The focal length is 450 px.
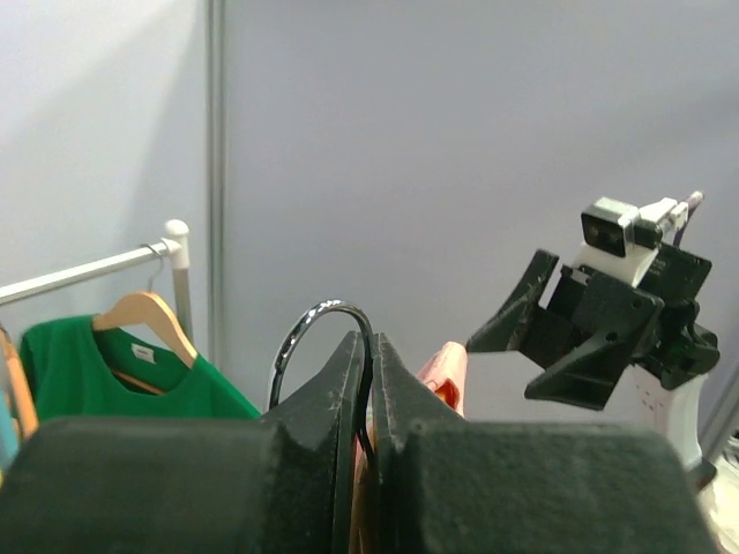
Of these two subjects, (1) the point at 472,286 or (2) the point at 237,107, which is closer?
(1) the point at 472,286

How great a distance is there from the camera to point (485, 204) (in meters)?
0.79

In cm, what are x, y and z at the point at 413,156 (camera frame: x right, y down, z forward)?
(7.5, -23.1, 81.5)

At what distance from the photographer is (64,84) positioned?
2.153ft

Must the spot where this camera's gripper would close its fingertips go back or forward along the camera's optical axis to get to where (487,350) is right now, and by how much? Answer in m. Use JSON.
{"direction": "forward", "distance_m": 0.252}

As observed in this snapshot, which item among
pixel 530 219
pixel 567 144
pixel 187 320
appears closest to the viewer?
pixel 187 320

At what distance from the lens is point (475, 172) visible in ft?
2.56

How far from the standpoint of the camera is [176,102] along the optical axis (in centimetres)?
84.4

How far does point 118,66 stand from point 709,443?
115.0 cm

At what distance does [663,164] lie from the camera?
66.7cm

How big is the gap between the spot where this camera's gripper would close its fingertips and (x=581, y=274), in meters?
0.32

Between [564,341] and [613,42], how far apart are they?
0.51 metres

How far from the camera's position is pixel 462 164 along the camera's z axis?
0.79m

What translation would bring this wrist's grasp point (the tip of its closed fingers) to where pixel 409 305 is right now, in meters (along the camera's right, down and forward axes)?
(0.078, 0.026, 0.763)

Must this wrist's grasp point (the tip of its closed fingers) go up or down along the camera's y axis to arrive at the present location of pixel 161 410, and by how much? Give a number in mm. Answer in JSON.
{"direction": "down", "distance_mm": 158}

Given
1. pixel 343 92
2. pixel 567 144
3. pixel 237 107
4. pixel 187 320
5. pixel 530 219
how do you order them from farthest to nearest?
1. pixel 237 107
2. pixel 343 92
3. pixel 530 219
4. pixel 567 144
5. pixel 187 320

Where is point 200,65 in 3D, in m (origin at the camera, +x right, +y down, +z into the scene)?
(-0.339, -0.429, 0.875)

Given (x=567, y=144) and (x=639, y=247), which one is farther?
(x=567, y=144)

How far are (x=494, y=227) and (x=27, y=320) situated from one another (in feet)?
2.57

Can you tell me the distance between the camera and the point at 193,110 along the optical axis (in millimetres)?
890

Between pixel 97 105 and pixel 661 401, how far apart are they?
2.942 ft

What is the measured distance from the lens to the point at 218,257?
105.7 centimetres

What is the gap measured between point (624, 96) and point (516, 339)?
0.47m

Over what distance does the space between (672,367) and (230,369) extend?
1001 millimetres

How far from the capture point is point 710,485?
633 millimetres

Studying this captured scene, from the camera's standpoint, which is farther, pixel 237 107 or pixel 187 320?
pixel 237 107

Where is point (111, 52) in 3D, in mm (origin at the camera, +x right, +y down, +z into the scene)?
(-416, -368, 706)
